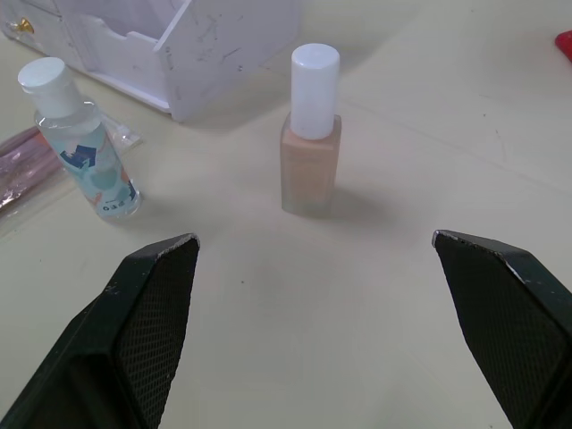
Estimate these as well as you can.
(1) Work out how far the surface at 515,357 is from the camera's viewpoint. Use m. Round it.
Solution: approximately 0.07 m
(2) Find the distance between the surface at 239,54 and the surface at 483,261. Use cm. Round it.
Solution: approximately 30 cm
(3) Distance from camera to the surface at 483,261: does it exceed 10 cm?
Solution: no
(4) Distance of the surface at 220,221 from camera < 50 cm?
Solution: yes
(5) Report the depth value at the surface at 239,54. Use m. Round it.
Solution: approximately 0.32 m
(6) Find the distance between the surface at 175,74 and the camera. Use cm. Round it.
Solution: approximately 27 cm
